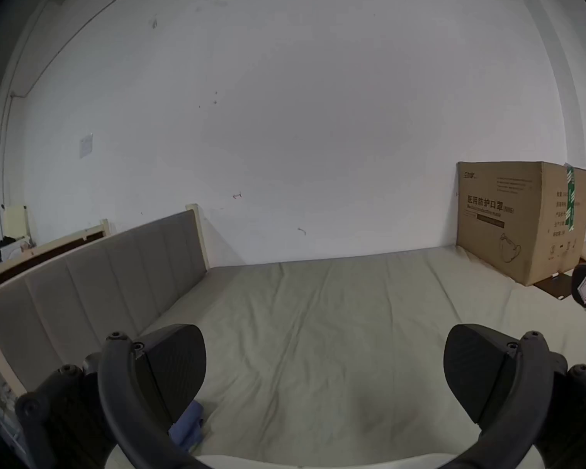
Operator: Camera distance of the surface at column 236, row 82?
Robot: It's roughly 100.4 centimeters from the lens.
Operator: Find the distance between the surface at column 381, row 332 and the camera.
Robot: Approximately 55.4 centimeters.
Operator: What's the distance to the surface at column 354, row 235 from the camera position?
Robot: The depth is 114.4 centimeters.
Operator: Depth to the surface at column 460, row 272, please.
Robot: The depth is 75.8 centimeters.
Operator: I want to know how far the surface at column 463, row 201 is from the camera.
Robot: Close to 97.4 centimeters.
